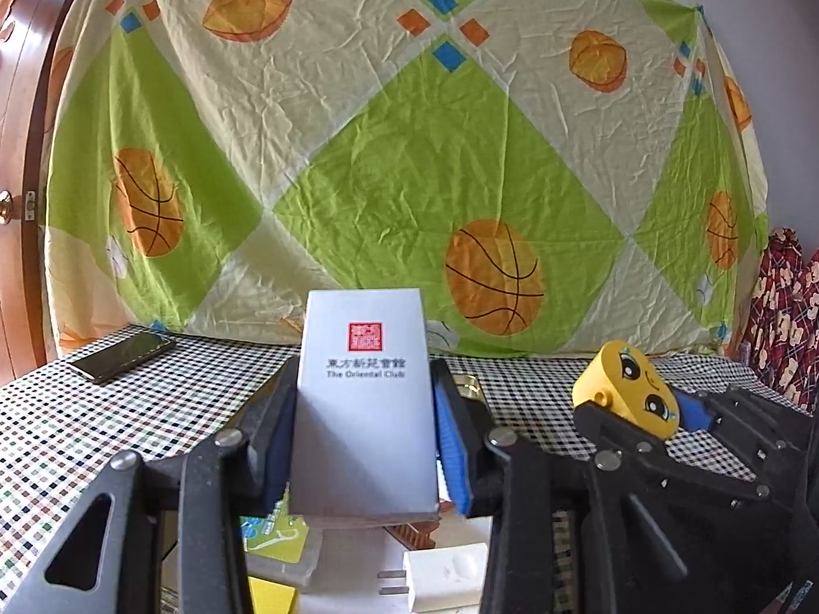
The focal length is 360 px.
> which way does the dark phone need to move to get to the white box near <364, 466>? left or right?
right
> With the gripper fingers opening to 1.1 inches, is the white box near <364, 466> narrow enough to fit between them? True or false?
false
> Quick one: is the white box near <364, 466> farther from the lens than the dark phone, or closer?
closer
